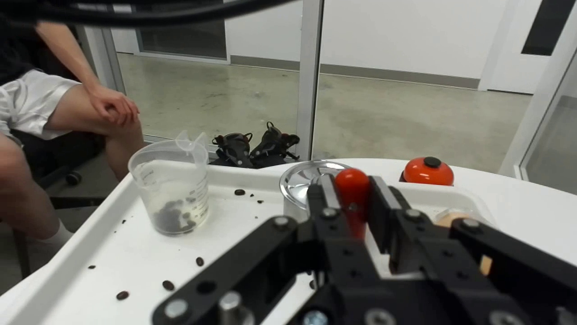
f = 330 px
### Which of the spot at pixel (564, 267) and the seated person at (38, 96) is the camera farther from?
the seated person at (38, 96)

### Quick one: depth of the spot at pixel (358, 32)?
about 291.0 cm

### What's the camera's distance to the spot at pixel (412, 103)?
about 267.6 cm

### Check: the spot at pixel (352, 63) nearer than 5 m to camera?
yes

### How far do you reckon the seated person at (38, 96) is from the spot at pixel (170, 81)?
about 190.9 cm

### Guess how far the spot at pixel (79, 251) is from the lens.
about 32.9 cm

